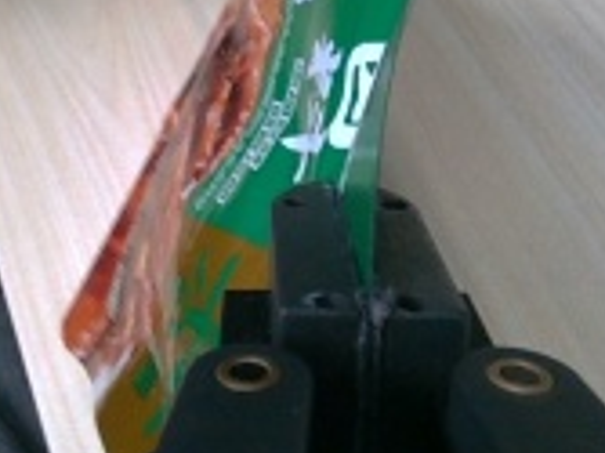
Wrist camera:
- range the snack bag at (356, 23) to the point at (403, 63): 14.4 cm
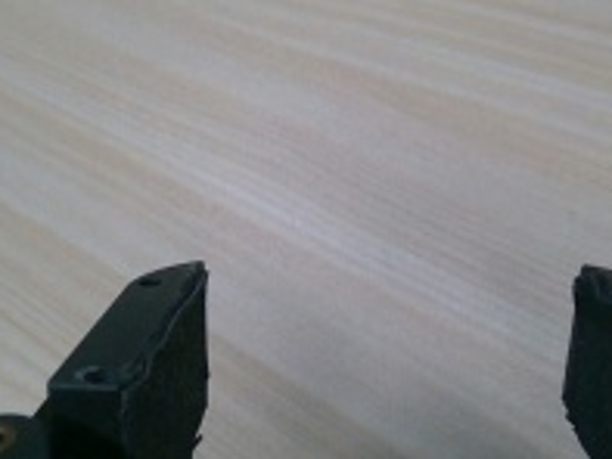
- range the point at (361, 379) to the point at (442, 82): 8.3 cm
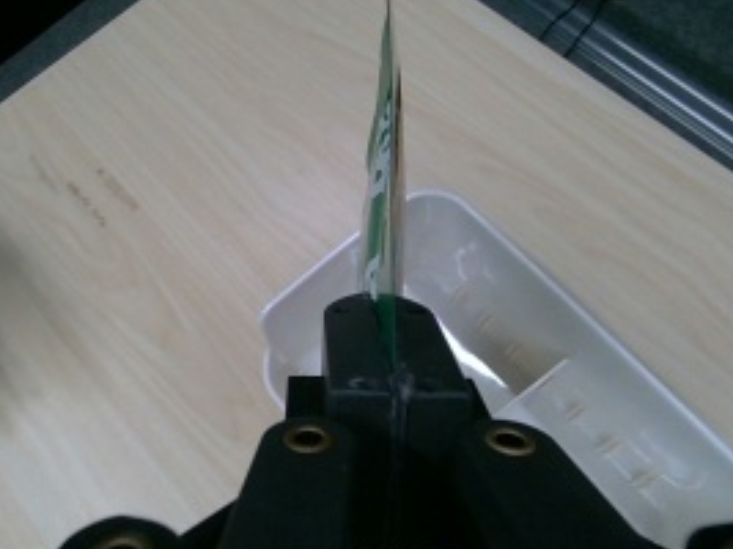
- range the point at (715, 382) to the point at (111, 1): 130.7 cm
